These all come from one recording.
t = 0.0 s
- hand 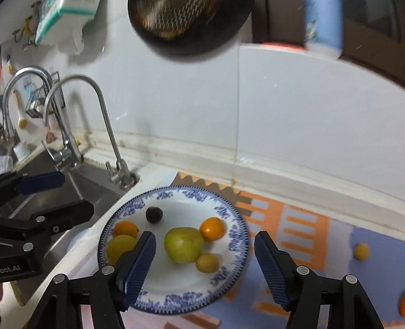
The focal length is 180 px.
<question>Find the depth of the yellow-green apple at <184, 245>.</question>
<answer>19.2 centimetres</answer>
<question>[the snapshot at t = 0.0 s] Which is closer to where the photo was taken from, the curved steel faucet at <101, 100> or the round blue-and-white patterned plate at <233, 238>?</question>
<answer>The round blue-and-white patterned plate</answer>
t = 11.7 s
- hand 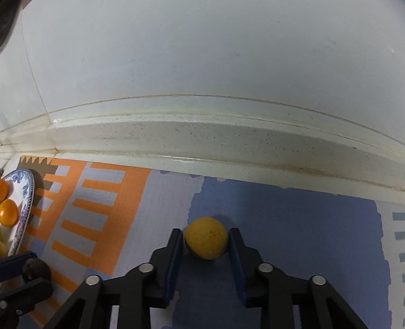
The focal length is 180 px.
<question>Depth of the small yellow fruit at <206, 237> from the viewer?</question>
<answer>10.3 centimetres</answer>
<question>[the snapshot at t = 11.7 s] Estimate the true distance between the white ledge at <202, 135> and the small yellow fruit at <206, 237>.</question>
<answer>9.5 centimetres</answer>
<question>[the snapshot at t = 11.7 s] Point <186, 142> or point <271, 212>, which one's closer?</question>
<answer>Point <271, 212></answer>
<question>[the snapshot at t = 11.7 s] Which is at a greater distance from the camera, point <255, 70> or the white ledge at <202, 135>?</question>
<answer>The white ledge at <202, 135></answer>
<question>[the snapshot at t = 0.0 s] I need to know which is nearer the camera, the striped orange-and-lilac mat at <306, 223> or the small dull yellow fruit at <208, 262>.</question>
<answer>The small dull yellow fruit</answer>
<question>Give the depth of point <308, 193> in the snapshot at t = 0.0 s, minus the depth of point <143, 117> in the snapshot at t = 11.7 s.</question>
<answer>11.0 centimetres</answer>
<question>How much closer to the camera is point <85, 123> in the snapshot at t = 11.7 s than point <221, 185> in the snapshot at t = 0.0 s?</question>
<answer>15.1 centimetres</answer>
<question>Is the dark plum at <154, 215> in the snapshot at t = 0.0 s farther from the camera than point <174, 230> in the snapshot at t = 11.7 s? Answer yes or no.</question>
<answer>Yes</answer>
